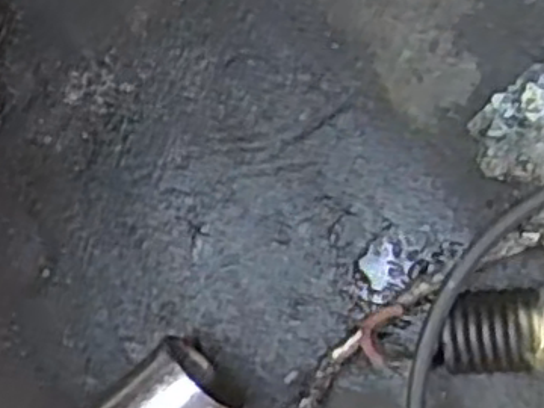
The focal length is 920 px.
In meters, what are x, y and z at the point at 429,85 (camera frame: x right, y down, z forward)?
(0.055, -0.041, 0.319)

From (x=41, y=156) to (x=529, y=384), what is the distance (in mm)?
191

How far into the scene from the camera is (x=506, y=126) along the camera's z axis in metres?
0.297

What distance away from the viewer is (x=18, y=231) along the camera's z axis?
13.36 inches

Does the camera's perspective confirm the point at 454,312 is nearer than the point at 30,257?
Yes

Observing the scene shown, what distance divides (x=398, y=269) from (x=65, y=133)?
0.427 feet

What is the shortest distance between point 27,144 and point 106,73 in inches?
1.53

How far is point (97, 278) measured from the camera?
332 mm

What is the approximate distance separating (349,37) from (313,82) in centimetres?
2.0

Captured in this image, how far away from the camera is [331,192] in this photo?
12.67 inches

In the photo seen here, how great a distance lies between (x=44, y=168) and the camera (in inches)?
13.38

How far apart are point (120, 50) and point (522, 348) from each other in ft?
0.578

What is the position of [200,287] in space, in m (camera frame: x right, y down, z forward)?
(-0.025, 0.030, 0.326)

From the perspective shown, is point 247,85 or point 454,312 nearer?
point 454,312

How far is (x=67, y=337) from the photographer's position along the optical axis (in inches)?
13.05

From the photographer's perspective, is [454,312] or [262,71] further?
[262,71]

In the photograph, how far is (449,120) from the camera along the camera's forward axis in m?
0.317

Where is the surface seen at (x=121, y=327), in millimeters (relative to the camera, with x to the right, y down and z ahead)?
(-54, 44, 329)

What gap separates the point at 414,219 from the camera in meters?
0.316

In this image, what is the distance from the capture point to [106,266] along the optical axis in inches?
13.08

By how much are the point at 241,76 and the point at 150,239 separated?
0.218 feet
